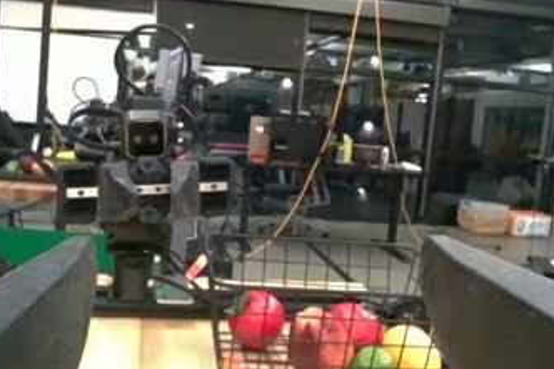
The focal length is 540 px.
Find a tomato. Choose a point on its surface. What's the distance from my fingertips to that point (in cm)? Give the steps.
Where the fingertips would meet: pixel (273, 264), depth ≈ 10.9 cm
Tomato: pixel (259, 319), depth ≈ 64.1 cm
Forward = object depth - fingertip depth = 64.1 - 10.9 = 53.2 cm
Right of the fingertips ≈ 3.5 cm
Down from the fingertips ≈ 15.7 cm
Straight-line distance = sqrt(forward^2 + right^2 + down^2) = sqrt(53.2^2 + 3.5^2 + 15.7^2) = 55.6 cm
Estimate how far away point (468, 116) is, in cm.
506.7
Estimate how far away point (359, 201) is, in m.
4.833
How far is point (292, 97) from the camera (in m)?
4.741
